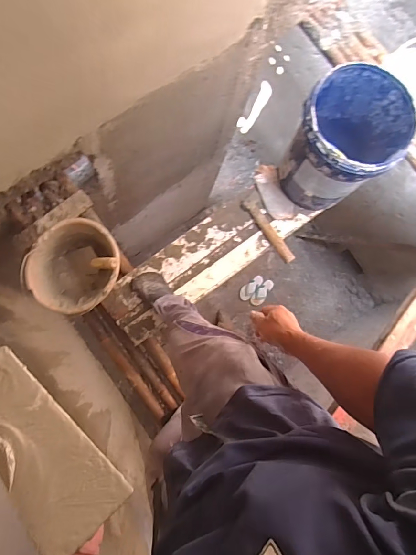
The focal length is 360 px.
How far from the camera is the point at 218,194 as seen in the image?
2.759 m

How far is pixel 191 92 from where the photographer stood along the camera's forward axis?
1266 millimetres

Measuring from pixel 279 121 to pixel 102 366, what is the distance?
77.78 inches

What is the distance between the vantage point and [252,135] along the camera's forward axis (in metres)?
2.733

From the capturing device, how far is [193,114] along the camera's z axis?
55.02 inches

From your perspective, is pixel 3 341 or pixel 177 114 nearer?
pixel 3 341

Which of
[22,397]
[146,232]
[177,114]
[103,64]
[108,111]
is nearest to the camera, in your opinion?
[22,397]

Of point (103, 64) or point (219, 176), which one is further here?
point (219, 176)

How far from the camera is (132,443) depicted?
5.862 feet

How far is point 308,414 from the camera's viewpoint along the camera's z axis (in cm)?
47.9

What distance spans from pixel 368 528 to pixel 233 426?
0.317 m

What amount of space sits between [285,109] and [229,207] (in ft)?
4.712

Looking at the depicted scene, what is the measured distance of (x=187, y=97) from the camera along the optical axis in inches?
50.43

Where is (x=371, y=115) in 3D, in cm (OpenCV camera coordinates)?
(47.5, -46.4, 111.5)

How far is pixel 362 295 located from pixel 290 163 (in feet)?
5.792

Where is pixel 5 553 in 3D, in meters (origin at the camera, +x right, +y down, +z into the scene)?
(-0.355, 0.483, 0.590)

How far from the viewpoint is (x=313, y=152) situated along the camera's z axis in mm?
1014

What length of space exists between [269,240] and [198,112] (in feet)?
1.841

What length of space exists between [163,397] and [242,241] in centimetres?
58.9

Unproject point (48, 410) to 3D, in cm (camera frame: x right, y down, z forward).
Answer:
(-20.5, 17.2, 45.2)

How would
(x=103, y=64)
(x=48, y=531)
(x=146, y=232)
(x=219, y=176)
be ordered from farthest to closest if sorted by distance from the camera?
(x=219, y=176), (x=146, y=232), (x=103, y=64), (x=48, y=531)

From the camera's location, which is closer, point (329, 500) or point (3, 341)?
point (329, 500)

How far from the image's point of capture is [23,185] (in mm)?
1109
